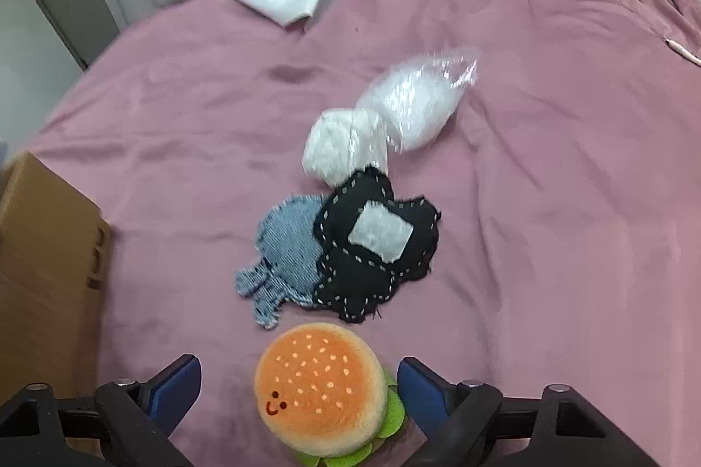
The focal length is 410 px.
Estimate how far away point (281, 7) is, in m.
0.38
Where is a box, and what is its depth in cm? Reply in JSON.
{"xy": [41, 280], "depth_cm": 20.3}
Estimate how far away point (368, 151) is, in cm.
20.7
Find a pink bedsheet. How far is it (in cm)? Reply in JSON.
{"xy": [573, 175], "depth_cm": 18.7}
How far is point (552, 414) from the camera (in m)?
0.07
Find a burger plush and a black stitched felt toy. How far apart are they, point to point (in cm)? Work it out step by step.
Burger plush: pixel (327, 398), depth ≈ 11.8 cm
Black stitched felt toy: pixel (356, 280), depth ≈ 18.6 cm
Difference across the image ≈ 3.8 cm
Depth difference = 18.6 − 11.8 = 6.8 cm
Straight-line distance = √(difference across the image² + depth difference²) = √(3.8² + 6.8²) = 7.8 cm
